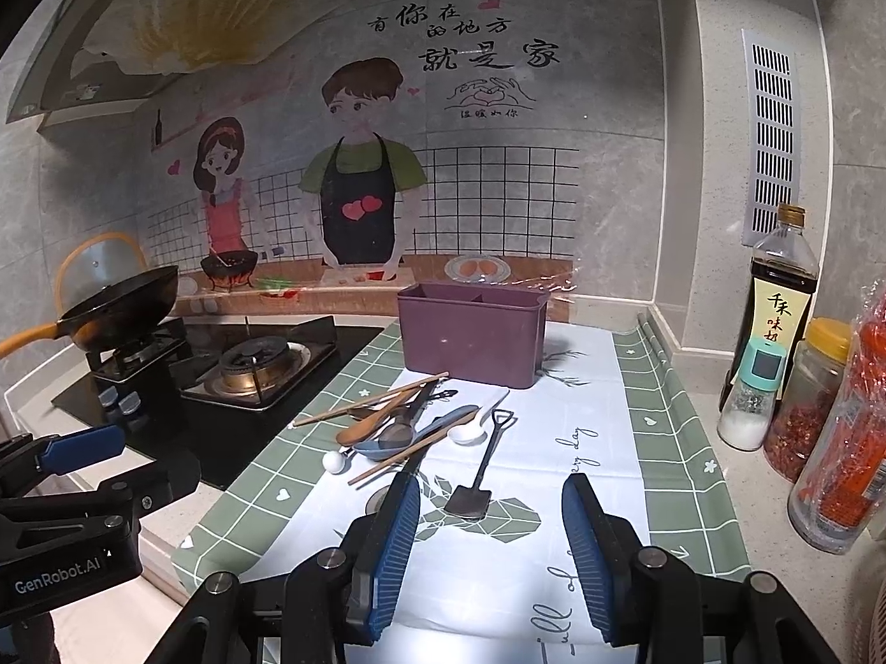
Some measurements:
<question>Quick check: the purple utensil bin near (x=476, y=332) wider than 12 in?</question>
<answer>No.</answer>
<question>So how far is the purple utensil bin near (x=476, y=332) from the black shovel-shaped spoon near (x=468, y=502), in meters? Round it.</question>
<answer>About 0.22 m.</answer>
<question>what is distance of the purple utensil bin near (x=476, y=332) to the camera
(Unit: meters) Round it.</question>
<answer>About 0.47 m.</answer>
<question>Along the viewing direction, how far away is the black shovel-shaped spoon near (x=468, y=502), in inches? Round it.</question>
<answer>About 13 in.</answer>
